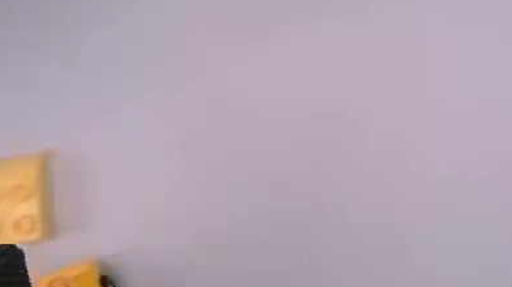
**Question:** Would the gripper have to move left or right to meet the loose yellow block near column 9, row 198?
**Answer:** left

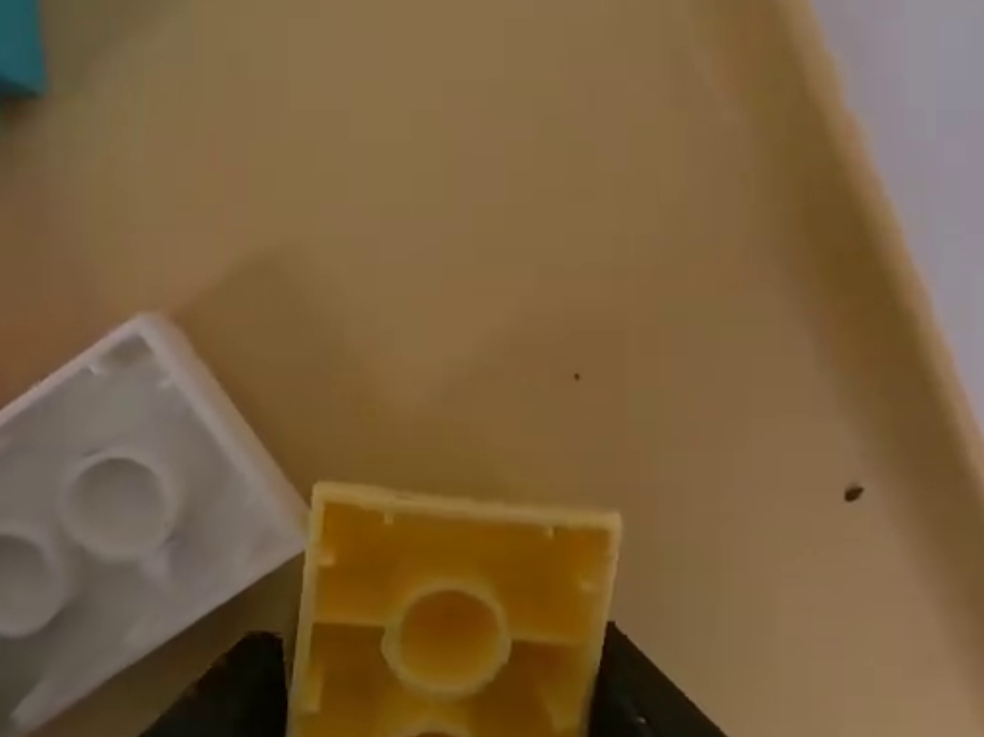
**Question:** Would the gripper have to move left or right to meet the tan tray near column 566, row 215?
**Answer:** right

